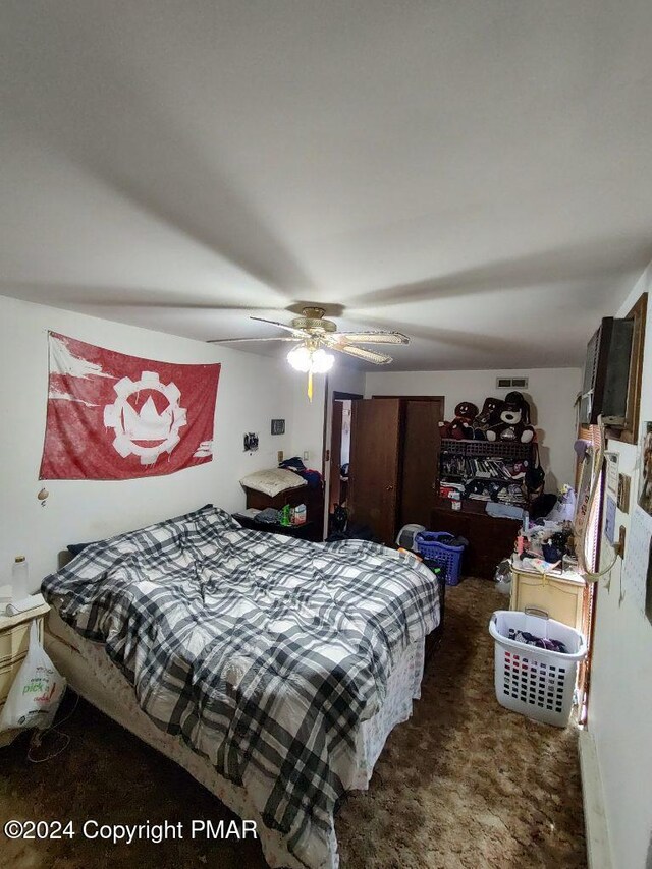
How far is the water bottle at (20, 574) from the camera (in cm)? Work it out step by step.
Endpoints: (19, 556), (19, 598)
Actual size ≈ 23.0 cm
Size in pixels = 598 - 556 = 42 px
Focal length ≈ 380 px
Depth = focal length × actual size / size in pixels = 380 × 23.0 / 42 = 208.1 cm
